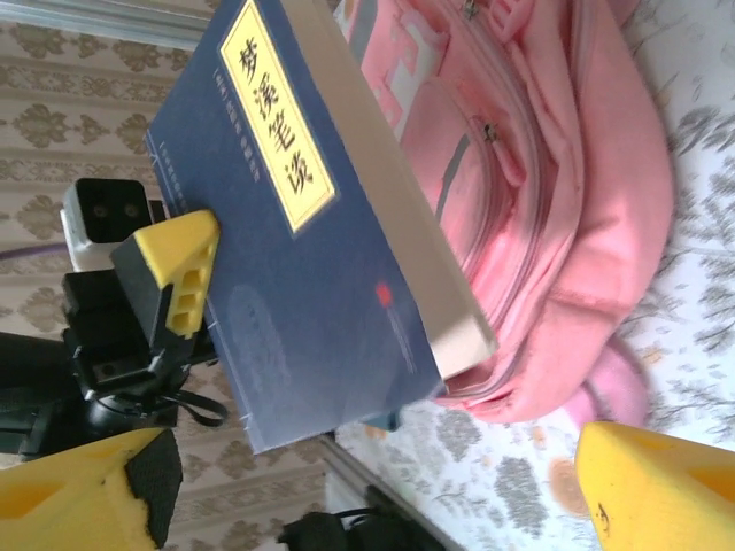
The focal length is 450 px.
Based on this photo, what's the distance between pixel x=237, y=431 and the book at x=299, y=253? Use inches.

Around 27.4 inches

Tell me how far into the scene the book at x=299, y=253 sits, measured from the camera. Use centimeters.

Around 18.0 centimeters

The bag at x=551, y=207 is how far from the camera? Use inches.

Around 9.6 inches

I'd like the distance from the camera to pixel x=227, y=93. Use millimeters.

Around 196 millimeters

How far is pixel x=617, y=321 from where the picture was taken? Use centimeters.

Around 25.4 centimeters

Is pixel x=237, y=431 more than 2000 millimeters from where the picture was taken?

No

